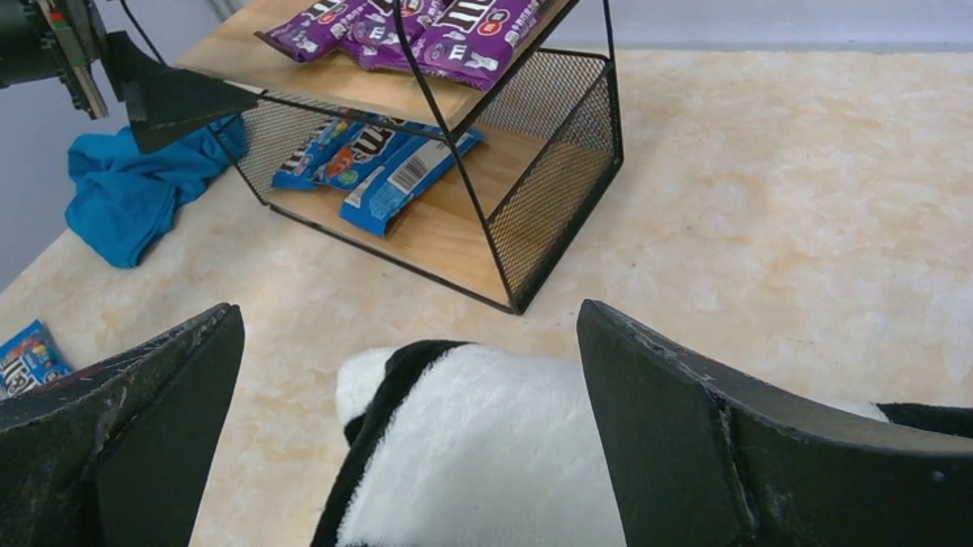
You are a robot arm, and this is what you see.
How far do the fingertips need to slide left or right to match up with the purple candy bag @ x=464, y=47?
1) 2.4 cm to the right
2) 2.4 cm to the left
1

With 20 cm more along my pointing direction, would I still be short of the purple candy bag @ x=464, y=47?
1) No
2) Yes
1

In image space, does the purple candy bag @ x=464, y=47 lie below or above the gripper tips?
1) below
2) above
2

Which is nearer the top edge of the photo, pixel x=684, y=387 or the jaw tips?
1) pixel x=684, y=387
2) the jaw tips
2

